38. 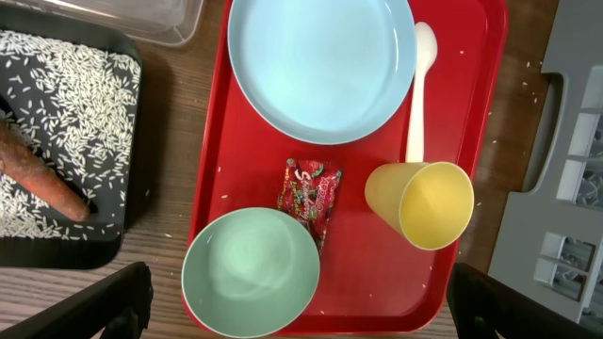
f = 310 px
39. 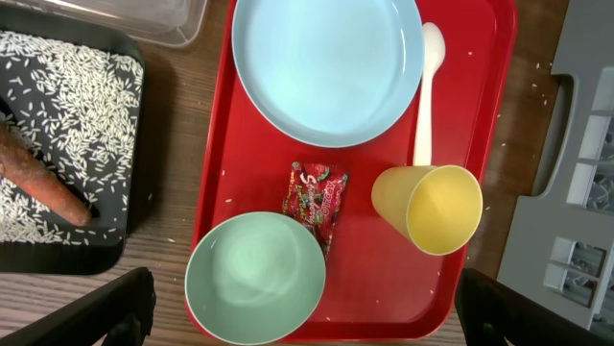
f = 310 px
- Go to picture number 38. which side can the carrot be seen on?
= left
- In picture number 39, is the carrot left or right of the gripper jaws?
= left
